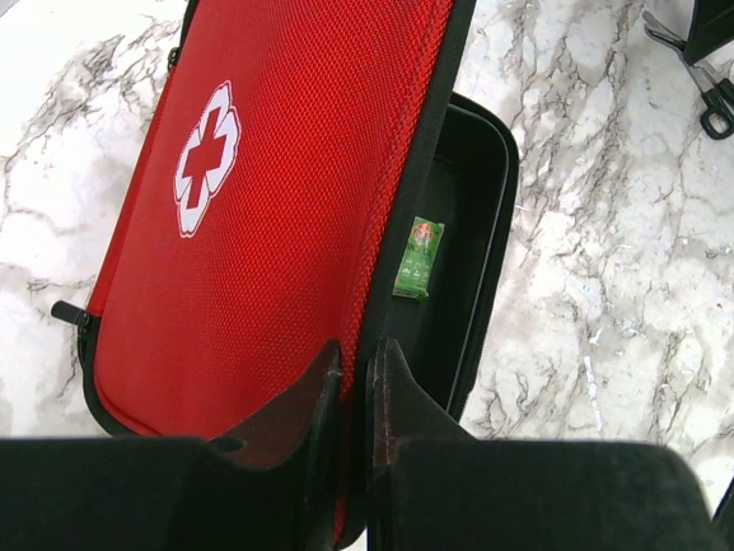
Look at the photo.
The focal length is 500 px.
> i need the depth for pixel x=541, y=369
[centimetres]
40.7
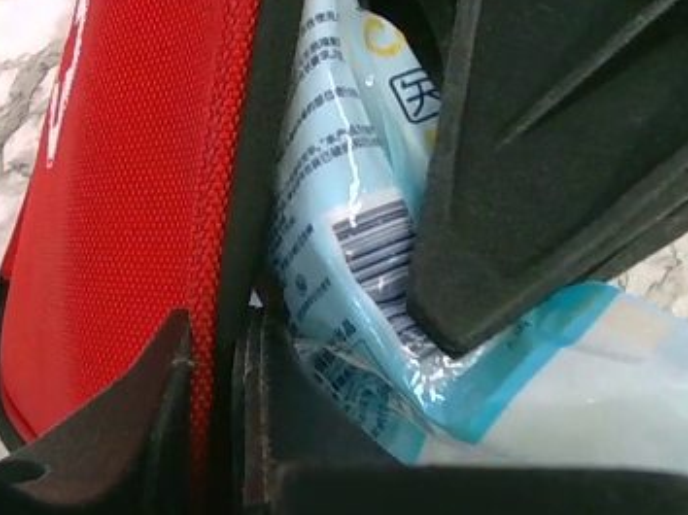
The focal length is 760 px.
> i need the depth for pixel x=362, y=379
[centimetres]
13.2
